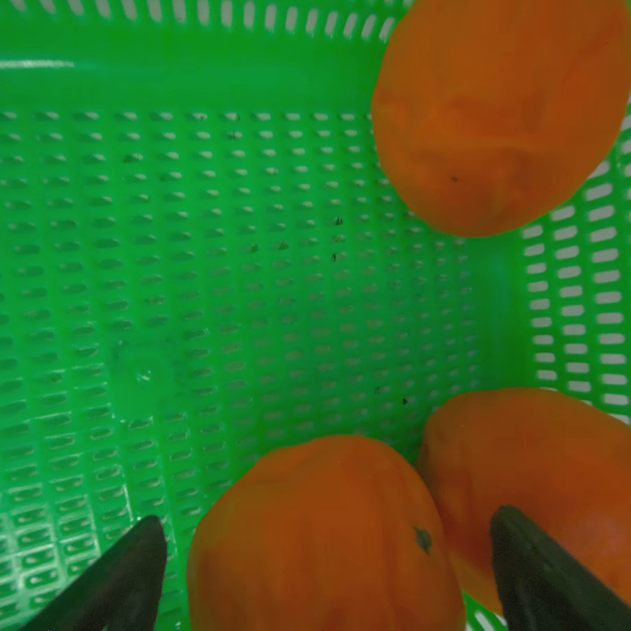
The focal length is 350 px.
Relative to the jaws, the side-to-side position of the green basket near <113, 279> is 6.7 centimetres left.
Aligning the fingers with the green basket near <113, 279>, as seen in the wrist camera, takes a vertical move of 4.7 centimetres up.
The remaining forward travel before the fingers are even with the green basket near <113, 279> is 5.5 centimetres.
